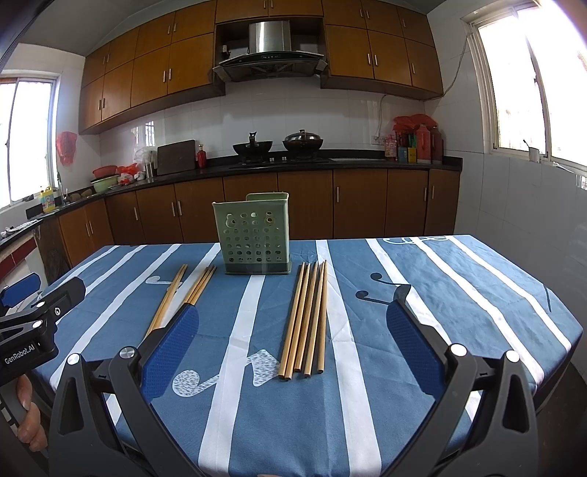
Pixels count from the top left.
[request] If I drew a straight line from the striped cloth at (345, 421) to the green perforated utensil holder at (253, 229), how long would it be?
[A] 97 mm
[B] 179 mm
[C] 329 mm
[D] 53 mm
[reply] C
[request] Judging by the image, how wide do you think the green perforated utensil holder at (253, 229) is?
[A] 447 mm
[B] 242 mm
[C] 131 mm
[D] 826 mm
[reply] C
